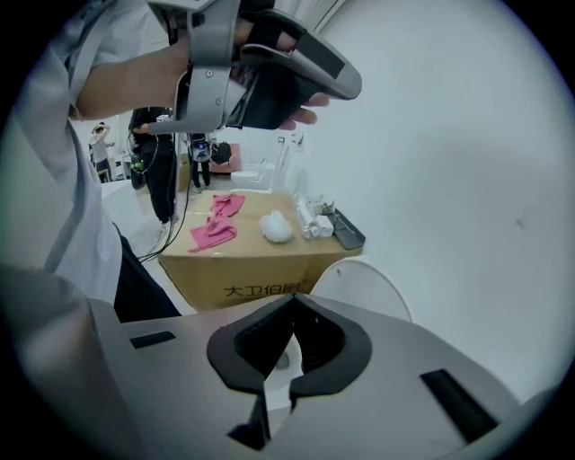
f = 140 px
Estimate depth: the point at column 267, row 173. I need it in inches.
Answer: ~65.7 in
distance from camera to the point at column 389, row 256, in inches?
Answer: ~16.7 in
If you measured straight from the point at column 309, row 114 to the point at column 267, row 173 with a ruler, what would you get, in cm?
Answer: ~169.8 cm
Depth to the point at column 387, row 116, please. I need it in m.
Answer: ~0.384 m
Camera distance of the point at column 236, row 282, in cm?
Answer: ~48.1 cm
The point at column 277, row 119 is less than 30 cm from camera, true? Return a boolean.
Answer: True
